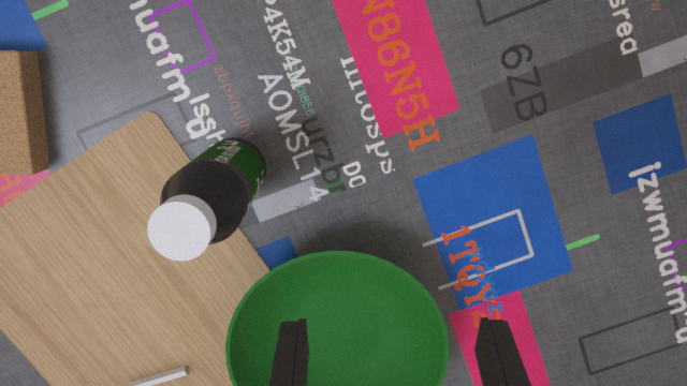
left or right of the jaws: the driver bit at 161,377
My answer: left.
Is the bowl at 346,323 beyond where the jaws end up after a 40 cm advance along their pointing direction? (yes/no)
no
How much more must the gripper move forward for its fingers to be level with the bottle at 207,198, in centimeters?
12.1 cm.
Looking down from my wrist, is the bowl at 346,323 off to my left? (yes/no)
yes
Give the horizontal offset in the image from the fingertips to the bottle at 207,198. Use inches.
Estimate: 3.3 in to the left.
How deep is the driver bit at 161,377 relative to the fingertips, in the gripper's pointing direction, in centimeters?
Approx. 16.1 cm.
